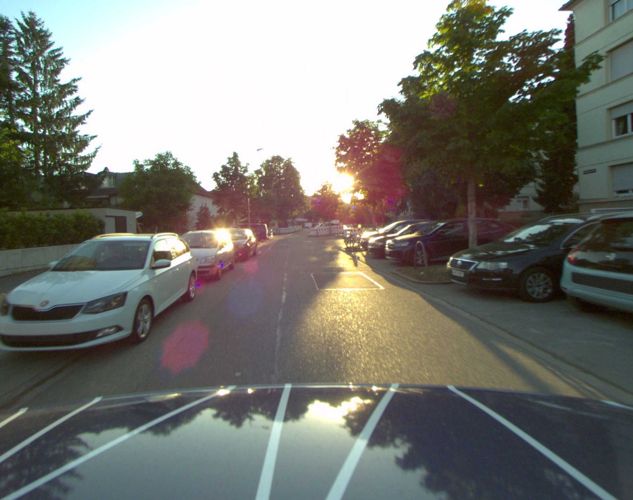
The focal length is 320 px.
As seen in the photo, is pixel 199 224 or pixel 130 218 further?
pixel 199 224

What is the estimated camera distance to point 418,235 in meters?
12.0

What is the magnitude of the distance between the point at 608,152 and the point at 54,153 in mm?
38335

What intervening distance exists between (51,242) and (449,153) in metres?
15.2

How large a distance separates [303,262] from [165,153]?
77.2 feet

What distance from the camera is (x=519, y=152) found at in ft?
25.4

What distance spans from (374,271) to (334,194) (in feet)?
101

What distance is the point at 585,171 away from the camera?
1925cm

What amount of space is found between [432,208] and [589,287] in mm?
35202

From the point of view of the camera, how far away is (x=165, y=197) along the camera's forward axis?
91.5 feet

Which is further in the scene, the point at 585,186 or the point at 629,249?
the point at 585,186

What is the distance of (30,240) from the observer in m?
11.2

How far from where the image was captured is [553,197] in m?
23.9

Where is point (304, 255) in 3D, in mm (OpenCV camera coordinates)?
(-743, 280, 16602)

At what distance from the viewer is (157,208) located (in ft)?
90.4

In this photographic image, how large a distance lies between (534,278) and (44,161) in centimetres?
3871

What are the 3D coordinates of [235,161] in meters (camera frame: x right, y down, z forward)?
(-7.52, -8.07, 27.59)

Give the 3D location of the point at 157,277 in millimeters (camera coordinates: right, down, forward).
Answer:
(-2523, 433, 4776)

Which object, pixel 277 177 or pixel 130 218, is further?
pixel 277 177

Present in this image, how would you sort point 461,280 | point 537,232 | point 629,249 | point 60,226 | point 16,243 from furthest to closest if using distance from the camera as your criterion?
1. point 60,226
2. point 16,243
3. point 537,232
4. point 461,280
5. point 629,249

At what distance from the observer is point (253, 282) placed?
31.0 feet

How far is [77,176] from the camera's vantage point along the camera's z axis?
29.6m

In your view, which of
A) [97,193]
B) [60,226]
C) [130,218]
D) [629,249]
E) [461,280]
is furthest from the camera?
[97,193]
